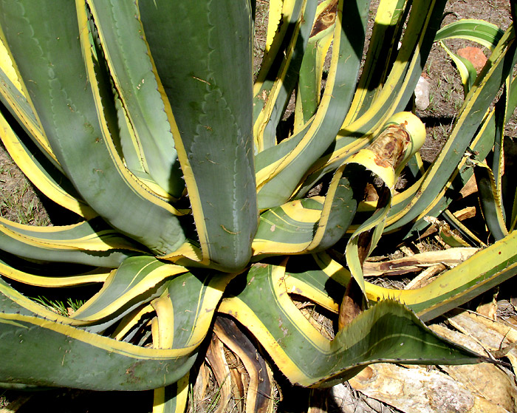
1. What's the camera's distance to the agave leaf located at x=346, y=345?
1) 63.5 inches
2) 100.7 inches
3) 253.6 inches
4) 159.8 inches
1) 63.5 inches
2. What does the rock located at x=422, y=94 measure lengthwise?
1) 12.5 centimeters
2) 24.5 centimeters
1) 12.5 centimeters
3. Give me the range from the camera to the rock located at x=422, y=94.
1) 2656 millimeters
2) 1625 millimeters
1) 2656 millimeters
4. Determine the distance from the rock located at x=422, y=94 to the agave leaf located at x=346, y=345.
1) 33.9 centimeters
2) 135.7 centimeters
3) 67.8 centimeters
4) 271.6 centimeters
2) 135.7 centimeters
